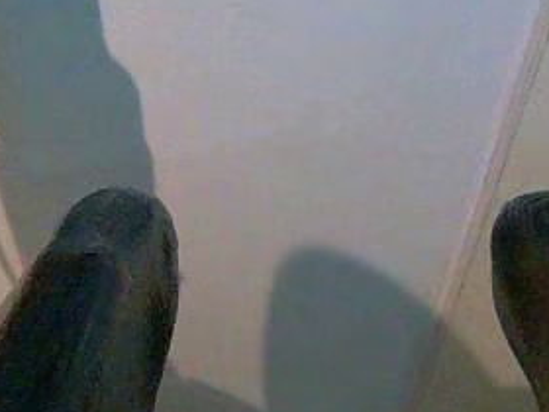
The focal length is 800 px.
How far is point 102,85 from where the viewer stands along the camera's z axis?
1.078 feet

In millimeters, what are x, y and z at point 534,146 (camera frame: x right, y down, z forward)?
(90, -21, 274)

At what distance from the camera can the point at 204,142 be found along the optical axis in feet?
1.121

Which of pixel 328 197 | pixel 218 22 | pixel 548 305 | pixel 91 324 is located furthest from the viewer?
pixel 328 197

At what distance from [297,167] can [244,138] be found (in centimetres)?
2.7

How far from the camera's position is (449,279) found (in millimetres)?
380

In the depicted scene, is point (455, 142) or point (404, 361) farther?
point (404, 361)

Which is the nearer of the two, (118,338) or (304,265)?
(118,338)

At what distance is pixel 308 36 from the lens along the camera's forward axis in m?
0.268

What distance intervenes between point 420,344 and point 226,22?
0.808 ft

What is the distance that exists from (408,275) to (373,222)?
0.151 feet

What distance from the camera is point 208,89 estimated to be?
30.9 cm

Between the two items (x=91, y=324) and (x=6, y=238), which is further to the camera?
(x=6, y=238)

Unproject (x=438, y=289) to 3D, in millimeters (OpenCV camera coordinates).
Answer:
(80, 40, 390)

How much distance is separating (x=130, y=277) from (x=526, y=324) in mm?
50

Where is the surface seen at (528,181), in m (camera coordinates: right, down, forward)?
(0.094, -0.009, 0.292)

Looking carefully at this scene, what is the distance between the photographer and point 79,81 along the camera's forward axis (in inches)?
13.04

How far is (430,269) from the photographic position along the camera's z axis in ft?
1.235

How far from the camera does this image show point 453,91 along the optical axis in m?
0.268

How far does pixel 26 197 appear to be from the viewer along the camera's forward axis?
0.442 m

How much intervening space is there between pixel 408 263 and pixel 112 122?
6.03 inches

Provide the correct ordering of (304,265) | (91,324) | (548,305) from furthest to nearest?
(304,265) > (548,305) > (91,324)

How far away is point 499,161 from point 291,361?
282mm
